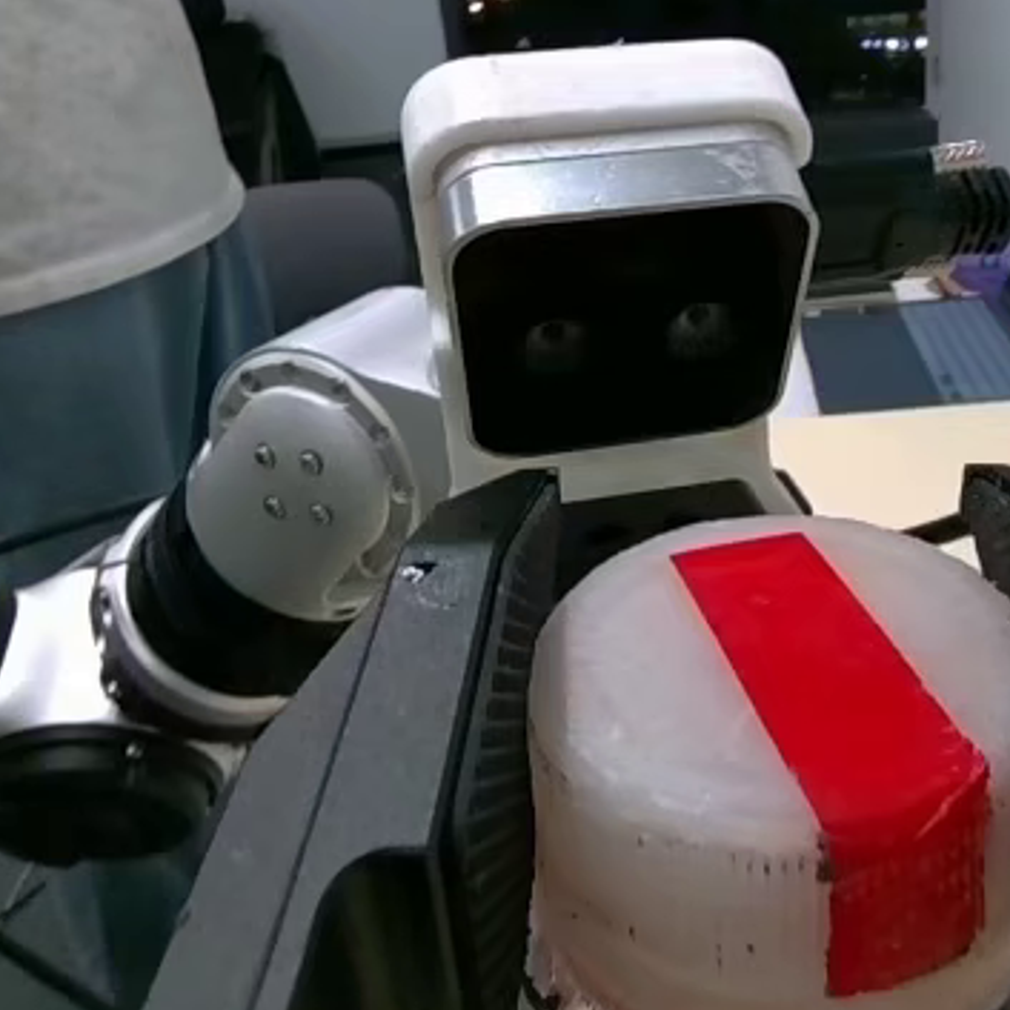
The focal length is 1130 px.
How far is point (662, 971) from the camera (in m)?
0.07
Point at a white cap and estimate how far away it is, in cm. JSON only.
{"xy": [793, 711], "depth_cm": 7.7}
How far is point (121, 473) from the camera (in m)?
0.85
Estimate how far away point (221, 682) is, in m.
0.28
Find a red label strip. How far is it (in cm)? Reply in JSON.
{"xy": [888, 773], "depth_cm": 7.1}
